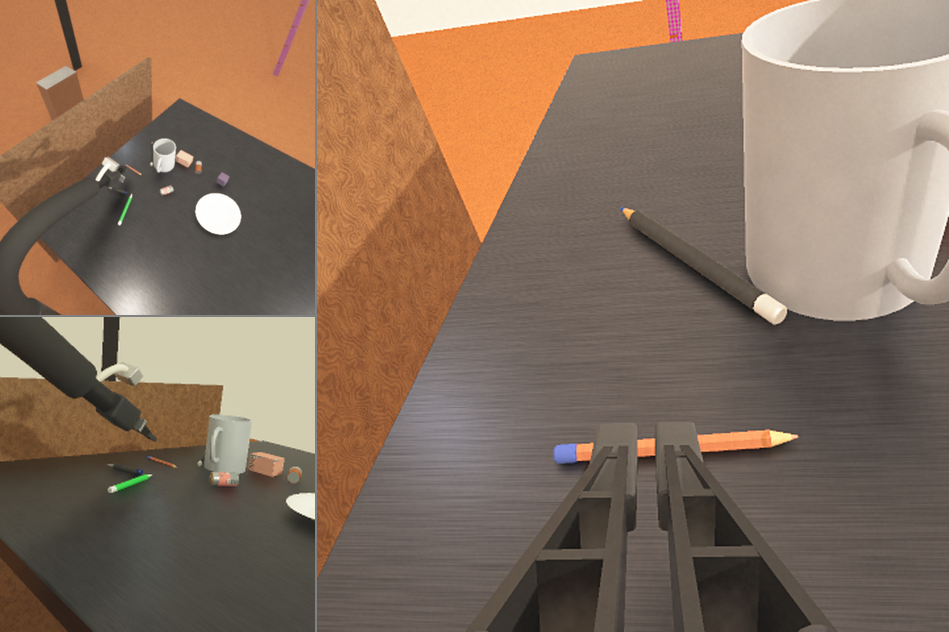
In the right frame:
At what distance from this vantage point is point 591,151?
1.335 feet

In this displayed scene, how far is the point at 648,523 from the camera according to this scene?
0.187 meters

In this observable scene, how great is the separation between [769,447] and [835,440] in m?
0.025

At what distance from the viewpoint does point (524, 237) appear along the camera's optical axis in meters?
0.334

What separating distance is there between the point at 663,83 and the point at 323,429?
43.5 centimetres

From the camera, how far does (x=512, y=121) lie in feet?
8.880

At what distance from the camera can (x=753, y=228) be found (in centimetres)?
24.5

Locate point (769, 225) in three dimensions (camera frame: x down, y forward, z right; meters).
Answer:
(-0.040, 0.230, 0.060)

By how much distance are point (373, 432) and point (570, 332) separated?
1.221 feet

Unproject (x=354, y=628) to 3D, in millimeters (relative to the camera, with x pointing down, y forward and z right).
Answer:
(103, 178, -92)

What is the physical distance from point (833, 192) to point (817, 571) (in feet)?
0.436

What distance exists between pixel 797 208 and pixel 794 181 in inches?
0.46

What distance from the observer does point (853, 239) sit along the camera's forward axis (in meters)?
0.210

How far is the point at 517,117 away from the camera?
8.970 feet

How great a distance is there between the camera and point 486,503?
8.00 inches

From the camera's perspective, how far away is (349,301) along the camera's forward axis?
0.514 meters

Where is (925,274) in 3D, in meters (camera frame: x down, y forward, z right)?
(-0.019, 0.234, 0.131)
